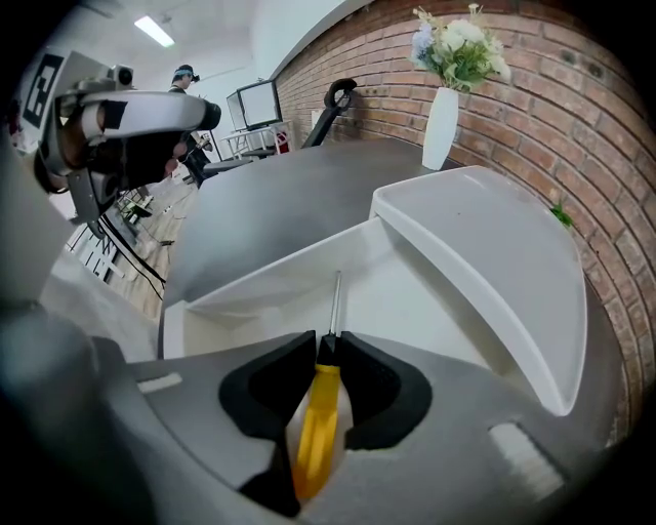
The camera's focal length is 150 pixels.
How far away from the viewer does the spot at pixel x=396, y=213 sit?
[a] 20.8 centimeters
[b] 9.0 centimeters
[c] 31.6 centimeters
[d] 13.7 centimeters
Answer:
[b]
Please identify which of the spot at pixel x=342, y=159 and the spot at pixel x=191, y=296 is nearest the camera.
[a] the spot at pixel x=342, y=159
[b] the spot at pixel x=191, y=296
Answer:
[b]
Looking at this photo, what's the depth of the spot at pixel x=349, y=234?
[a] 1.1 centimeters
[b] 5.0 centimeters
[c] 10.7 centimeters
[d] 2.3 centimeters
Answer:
[c]
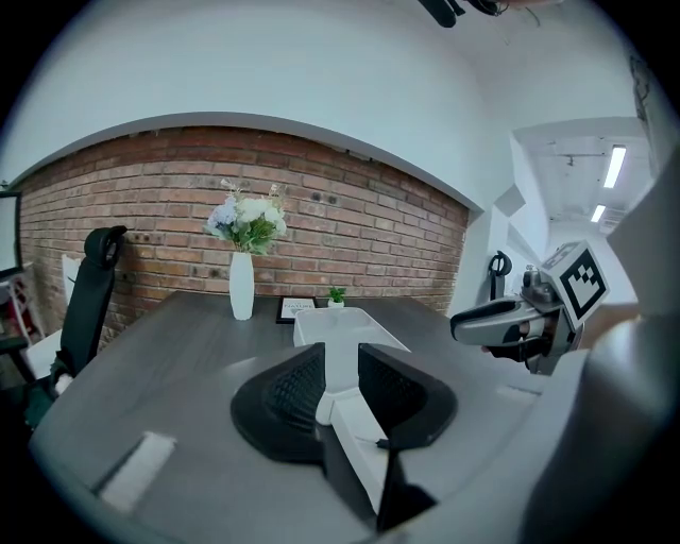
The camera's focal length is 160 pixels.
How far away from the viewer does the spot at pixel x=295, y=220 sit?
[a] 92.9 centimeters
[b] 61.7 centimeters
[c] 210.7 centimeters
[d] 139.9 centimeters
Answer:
[b]
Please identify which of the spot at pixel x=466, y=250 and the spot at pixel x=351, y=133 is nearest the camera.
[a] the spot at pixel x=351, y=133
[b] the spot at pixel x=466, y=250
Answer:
[a]
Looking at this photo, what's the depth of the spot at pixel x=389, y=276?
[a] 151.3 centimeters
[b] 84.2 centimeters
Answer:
[b]
